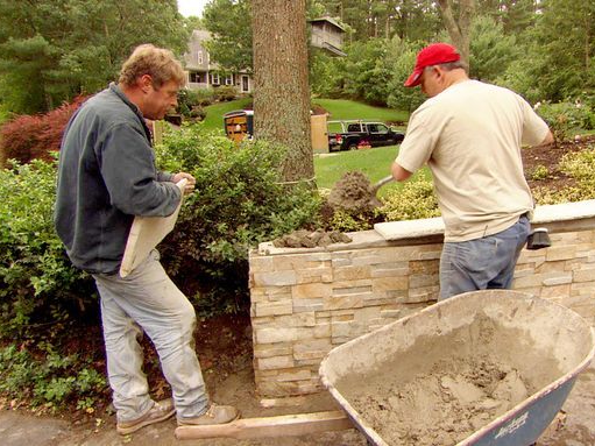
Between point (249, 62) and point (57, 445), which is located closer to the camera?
point (57, 445)

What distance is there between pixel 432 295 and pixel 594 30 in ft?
65.4

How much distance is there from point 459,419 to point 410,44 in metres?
39.3

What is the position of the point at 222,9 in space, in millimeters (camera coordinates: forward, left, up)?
(34099, 5179, 14970)

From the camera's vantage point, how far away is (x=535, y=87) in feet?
70.7

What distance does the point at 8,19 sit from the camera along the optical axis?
81.6ft

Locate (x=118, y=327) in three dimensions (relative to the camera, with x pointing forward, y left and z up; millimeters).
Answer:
(2786, 1006, -591)

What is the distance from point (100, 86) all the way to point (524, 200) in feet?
85.8

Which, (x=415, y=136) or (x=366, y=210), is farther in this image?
(x=366, y=210)

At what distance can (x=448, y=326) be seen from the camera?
2534mm

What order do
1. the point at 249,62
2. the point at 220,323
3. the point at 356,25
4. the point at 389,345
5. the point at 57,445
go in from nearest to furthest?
the point at 389,345 → the point at 57,445 → the point at 220,323 → the point at 249,62 → the point at 356,25

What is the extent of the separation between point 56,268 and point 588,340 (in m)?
2.90

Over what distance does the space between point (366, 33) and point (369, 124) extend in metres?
35.0

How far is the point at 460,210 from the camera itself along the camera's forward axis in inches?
98.6

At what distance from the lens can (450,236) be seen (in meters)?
2.60

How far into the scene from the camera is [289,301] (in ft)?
10.0

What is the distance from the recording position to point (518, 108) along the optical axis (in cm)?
261

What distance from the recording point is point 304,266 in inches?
118

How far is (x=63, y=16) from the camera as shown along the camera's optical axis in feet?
80.2

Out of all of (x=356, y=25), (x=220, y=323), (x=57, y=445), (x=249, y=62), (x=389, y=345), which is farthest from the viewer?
(x=356, y=25)

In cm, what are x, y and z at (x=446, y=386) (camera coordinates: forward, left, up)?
(251, -80, -88)

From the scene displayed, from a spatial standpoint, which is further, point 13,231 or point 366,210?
point 366,210

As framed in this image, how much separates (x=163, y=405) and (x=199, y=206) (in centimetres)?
129
